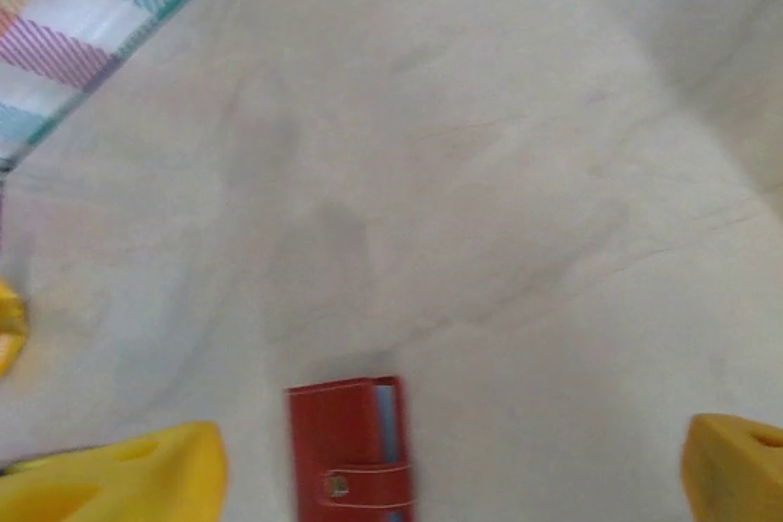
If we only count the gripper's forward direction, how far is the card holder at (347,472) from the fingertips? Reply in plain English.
The card holder at (347,472) lies ahead of the gripper tips, along the gripper axis, by 12.6 centimeters.
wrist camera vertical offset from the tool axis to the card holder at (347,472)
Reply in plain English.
In the wrist camera image, the vertical offset of the card holder at (347,472) from the gripper's pointing line is 15.0 centimeters down.
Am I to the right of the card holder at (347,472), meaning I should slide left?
Yes.
